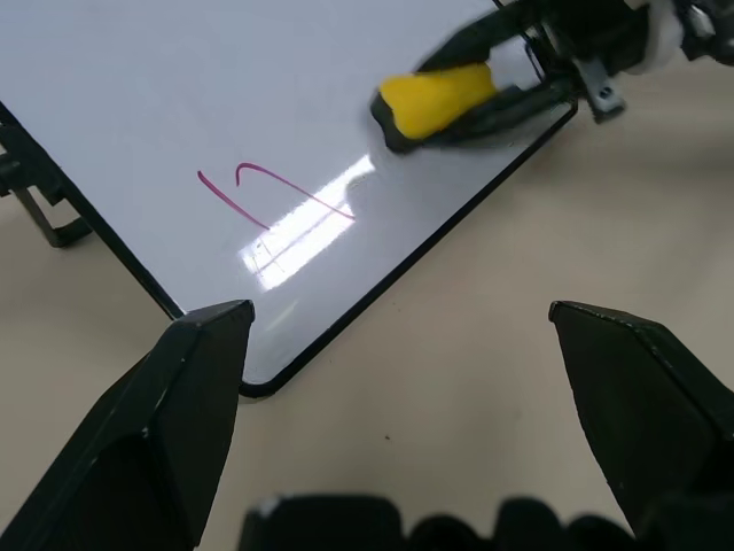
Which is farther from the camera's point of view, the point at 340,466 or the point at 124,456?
the point at 340,466

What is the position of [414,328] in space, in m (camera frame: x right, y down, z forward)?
(0.019, 0.020, 0.182)

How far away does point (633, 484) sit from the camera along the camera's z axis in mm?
73

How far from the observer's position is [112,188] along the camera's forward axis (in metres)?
0.16

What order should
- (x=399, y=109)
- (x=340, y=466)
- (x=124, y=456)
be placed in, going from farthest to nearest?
1. (x=399, y=109)
2. (x=340, y=466)
3. (x=124, y=456)

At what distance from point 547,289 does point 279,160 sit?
12.4 cm

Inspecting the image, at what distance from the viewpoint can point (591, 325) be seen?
0.285 feet

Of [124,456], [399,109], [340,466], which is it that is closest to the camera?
[124,456]

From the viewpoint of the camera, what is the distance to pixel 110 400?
2.45 inches

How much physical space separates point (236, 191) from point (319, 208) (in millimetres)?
34

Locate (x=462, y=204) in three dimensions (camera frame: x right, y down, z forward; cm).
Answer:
(4.8, -3.6, 22.4)

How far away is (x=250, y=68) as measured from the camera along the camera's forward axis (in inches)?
7.80

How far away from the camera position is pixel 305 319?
17.4cm

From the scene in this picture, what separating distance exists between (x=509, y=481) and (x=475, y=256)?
101 millimetres

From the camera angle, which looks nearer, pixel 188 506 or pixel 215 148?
pixel 188 506

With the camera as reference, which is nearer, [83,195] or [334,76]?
[83,195]

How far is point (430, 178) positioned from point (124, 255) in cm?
13.9

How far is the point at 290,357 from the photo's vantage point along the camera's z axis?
0.17m

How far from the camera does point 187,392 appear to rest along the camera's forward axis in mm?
67

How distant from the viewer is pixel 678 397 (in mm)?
64

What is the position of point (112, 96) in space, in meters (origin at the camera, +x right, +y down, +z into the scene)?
(-0.096, -0.069, 0.169)

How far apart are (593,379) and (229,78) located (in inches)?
7.12
